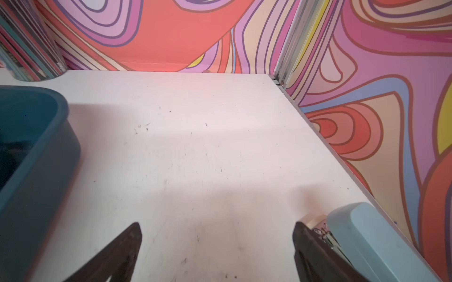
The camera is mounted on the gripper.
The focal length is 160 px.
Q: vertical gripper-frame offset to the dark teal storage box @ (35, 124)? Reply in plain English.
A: Shift 1.8 centimeters up to line up.
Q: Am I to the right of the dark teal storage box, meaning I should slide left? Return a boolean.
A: True
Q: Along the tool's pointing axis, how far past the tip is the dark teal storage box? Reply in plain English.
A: 11.5 centimeters forward.
